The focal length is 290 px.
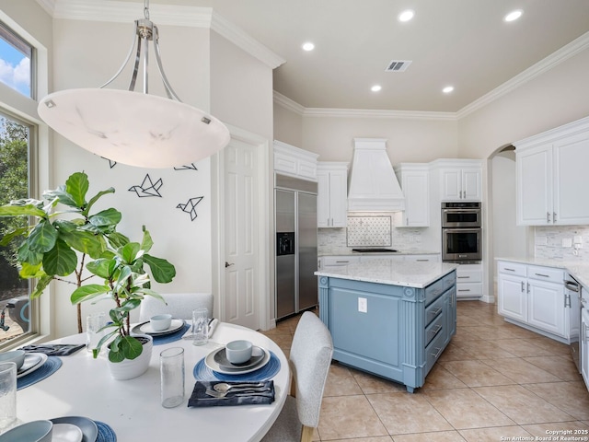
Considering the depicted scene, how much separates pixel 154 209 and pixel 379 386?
2.56 meters

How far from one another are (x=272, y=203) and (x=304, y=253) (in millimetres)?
976

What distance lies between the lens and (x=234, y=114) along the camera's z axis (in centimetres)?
318

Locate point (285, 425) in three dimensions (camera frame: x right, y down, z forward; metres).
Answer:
(-0.04, 0.91, 1.27)

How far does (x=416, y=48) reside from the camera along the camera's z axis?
3.48 m

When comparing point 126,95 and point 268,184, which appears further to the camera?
point 268,184

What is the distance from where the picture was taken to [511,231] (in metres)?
6.31

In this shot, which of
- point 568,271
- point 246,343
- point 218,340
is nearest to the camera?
point 246,343

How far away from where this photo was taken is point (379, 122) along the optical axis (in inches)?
214

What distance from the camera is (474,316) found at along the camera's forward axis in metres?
4.07

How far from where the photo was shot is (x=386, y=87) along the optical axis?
4.48 meters

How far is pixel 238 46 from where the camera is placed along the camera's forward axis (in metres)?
3.23

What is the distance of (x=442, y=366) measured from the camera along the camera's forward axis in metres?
2.68

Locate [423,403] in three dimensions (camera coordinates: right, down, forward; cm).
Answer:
(97, 137, 214)

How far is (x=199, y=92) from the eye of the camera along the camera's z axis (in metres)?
2.85

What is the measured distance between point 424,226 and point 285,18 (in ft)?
12.5

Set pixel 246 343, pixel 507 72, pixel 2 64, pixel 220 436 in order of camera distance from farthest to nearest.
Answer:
pixel 507 72 → pixel 2 64 → pixel 246 343 → pixel 220 436

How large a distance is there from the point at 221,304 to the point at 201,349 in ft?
5.26

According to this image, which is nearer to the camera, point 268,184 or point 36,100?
point 36,100

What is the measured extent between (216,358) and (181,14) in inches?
124

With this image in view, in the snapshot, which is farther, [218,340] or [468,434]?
[468,434]

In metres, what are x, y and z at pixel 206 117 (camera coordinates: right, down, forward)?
(-0.34, -0.40, 1.10)

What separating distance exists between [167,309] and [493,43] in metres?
4.47
